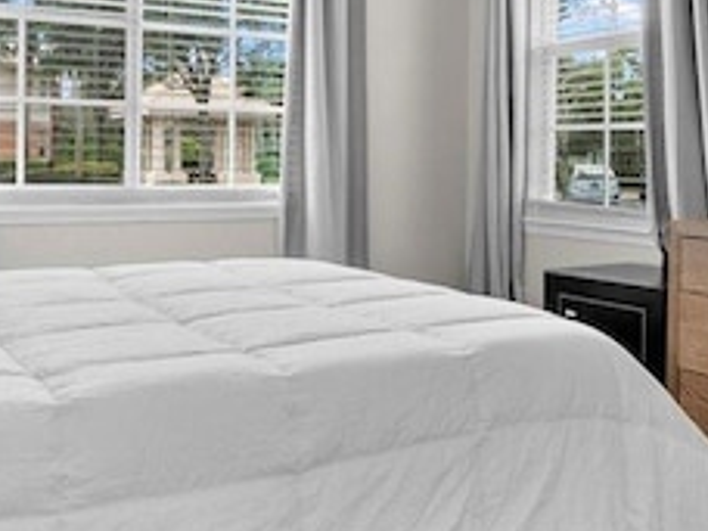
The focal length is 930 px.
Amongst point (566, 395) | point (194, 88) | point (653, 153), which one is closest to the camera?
point (566, 395)

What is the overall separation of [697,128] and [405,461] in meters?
2.23

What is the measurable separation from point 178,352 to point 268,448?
0.26 metres

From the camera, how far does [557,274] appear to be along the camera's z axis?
3.45m

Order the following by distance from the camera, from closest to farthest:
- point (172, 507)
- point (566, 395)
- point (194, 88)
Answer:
1. point (172, 507)
2. point (566, 395)
3. point (194, 88)

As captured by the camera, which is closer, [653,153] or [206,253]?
[653,153]

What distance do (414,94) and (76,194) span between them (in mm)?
1693

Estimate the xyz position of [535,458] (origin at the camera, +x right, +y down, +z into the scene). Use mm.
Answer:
(300, 309, 1573)

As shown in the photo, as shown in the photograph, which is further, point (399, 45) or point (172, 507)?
point (399, 45)

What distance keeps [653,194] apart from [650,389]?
188 cm

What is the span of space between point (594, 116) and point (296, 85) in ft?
4.31

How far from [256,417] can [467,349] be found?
0.40 m

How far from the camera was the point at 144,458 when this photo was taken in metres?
1.27

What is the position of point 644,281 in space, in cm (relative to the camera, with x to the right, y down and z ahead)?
(100, 4, 323)

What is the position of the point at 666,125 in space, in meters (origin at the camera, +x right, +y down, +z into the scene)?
(1.12, -0.51, 3.30)

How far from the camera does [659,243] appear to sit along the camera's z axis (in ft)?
11.3

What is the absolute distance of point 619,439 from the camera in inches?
65.0

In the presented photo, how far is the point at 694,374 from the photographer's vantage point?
2.81m

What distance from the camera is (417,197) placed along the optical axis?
461 cm

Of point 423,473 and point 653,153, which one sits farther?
point 653,153

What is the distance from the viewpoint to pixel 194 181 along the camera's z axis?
4.13 m

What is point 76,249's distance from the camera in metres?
3.86

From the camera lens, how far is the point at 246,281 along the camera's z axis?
7.50 feet
